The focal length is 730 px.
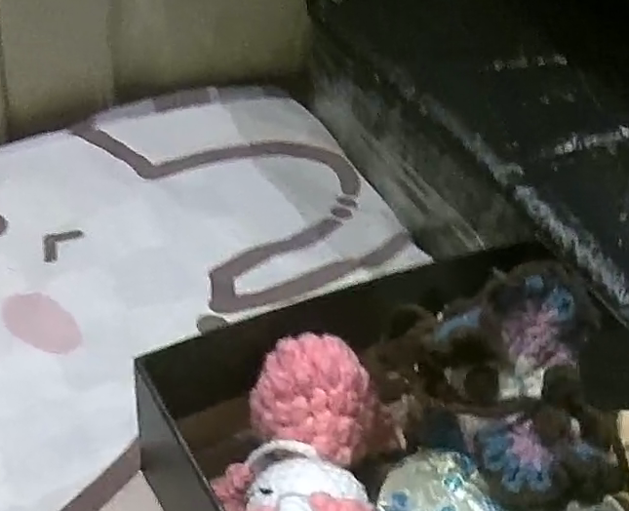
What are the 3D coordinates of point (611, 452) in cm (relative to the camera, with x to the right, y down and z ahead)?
(10.5, 6.5, 23.4)

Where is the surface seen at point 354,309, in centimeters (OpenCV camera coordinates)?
(1.6, 2.2, 29.6)

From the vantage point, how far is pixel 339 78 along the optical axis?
451 millimetres

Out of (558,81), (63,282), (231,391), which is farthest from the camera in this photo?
(558,81)

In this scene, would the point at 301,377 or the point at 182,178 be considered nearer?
the point at 301,377

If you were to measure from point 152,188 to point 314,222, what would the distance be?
3.68 inches

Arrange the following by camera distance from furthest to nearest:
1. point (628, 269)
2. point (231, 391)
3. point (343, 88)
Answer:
1. point (343, 88)
2. point (628, 269)
3. point (231, 391)

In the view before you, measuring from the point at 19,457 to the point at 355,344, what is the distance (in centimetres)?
15.0

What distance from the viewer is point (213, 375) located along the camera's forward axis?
0.268 meters

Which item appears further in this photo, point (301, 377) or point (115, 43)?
point (115, 43)

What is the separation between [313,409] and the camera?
0.254 meters

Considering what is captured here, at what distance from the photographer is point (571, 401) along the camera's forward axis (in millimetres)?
229

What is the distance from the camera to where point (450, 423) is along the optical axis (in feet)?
0.817

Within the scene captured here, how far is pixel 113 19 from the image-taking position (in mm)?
423

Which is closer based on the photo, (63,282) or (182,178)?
(63,282)

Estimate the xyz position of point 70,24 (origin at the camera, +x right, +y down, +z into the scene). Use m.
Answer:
(-0.142, -0.146, 0.409)

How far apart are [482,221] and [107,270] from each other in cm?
19.0

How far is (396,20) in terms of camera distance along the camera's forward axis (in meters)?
0.442

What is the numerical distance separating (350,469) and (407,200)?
204mm

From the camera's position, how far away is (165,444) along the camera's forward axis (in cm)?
23.4

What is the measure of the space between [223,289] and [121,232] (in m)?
0.067

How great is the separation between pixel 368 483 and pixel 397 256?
0.171m

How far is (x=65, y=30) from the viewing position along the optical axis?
16.15 inches
